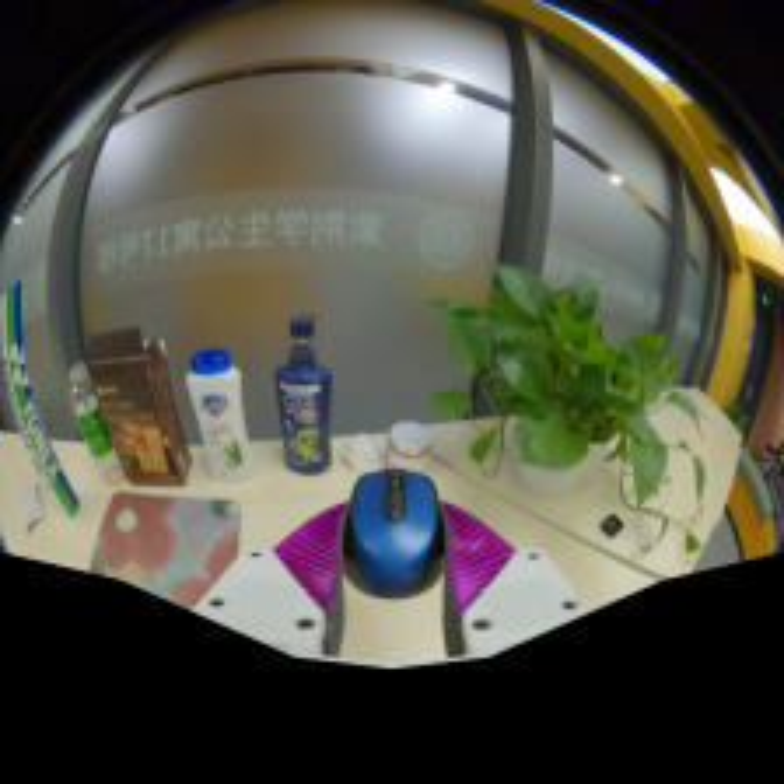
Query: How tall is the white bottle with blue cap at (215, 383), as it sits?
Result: approx. 0.20 m
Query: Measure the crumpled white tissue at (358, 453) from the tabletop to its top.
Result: approx. 0.04 m
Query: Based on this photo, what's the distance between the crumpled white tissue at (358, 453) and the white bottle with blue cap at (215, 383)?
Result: approx. 0.25 m
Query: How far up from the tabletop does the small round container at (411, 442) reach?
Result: approx. 0.07 m
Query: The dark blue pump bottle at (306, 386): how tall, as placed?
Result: approx. 0.23 m
